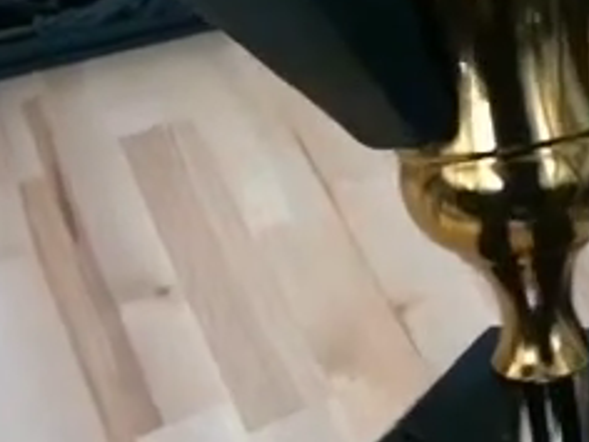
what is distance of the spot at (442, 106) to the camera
7.2 cm
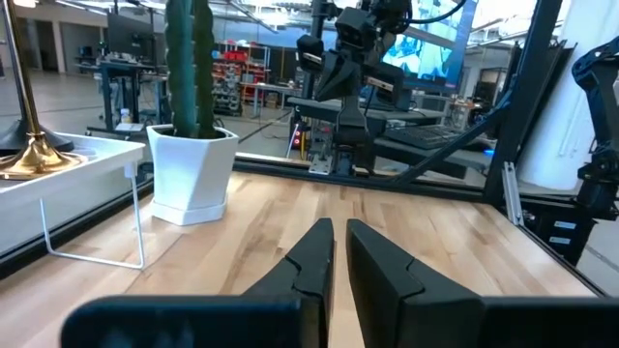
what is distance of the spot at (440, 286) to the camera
6.1 cm
